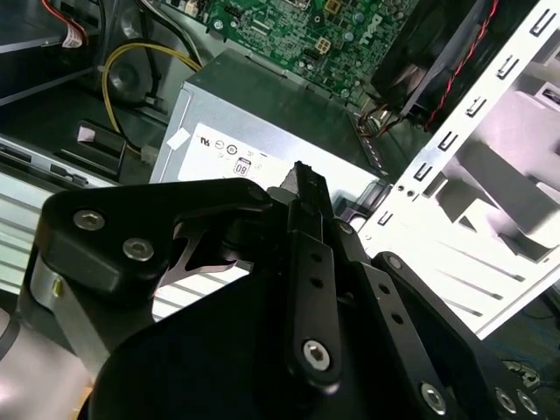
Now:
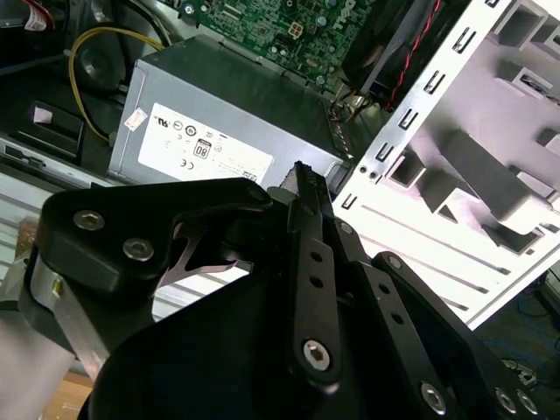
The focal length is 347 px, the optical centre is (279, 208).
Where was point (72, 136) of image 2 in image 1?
[112, 153]
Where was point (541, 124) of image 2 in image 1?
[559, 136]
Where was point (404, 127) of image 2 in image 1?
[443, 148]
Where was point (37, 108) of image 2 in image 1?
[81, 128]
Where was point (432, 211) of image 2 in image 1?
[452, 221]
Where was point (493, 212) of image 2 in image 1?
[520, 225]
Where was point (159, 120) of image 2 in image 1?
[201, 139]
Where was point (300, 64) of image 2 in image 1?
[326, 78]
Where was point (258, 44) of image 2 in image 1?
[285, 58]
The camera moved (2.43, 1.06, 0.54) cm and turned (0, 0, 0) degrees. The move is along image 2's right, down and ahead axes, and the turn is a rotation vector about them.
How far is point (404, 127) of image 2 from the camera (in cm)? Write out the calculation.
Match in image 1: (443, 148)
Lens distortion: small
With the camera's turn undone = (443, 148) rotated by (0, 0, 0) degrees = (443, 148)
Parallax in x = 443 - 404 = 39 px
Pixels from centre = 443 - 279 = 164 px
Depth = (focal length * move right - pixels from centre * move ahead) / parallax = (347 * 2.43 - 164 * 0.54) / 39 = (843.21 - 88.56) / 39 = 754.65 / 39 = 19.3 cm
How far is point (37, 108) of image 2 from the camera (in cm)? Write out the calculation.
Match in image 1: (81, 128)
Lens distortion: small
With the camera's turn undone = (81, 128) rotated by (0, 0, 0) degrees = (81, 128)
Parallax in x = 81 - 37 = 44 px
Pixels from centre = 81 - 279 = -198 px
Depth = (focal length * move right - pixels from centre * move ahead) / parallax = (347 * 2.43 - (-198) * 0.54) / 44 = (843.21 - (-106.92)) / 44 = 950.13 / 44 = 21.6 cm
